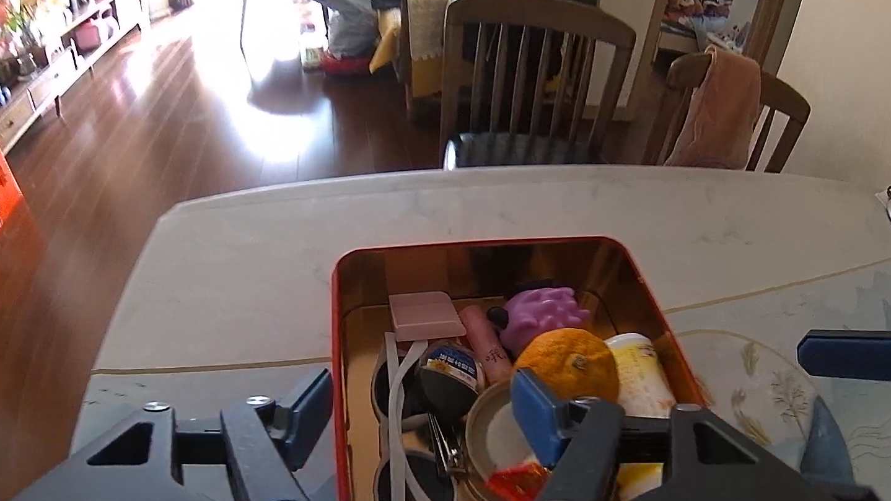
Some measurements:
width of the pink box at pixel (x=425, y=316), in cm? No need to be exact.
about 4 centimetres
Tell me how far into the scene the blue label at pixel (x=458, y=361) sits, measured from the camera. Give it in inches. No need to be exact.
about 10 inches
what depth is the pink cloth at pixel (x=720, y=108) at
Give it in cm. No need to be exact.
about 80 centimetres
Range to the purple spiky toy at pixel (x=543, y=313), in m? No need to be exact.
about 0.25 metres
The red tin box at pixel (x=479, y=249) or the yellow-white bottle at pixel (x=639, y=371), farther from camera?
the red tin box
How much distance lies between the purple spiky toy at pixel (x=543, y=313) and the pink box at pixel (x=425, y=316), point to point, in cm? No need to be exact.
about 7 centimetres
